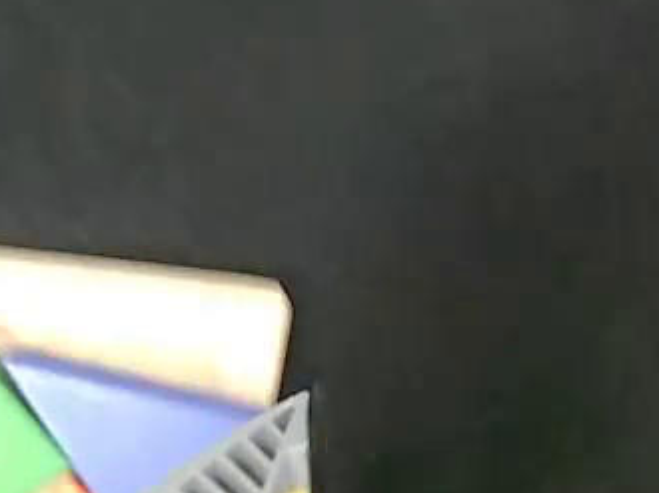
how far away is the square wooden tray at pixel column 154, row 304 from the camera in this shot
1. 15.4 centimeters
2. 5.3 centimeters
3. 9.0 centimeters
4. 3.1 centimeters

1.

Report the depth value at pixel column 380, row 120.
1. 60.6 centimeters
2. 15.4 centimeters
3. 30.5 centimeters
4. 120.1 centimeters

2.

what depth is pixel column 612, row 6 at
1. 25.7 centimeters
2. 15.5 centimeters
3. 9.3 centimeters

2.

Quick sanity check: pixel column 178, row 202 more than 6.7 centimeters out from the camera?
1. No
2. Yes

2.

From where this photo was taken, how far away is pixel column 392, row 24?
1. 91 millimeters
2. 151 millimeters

2.

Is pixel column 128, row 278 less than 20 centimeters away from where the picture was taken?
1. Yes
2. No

1.

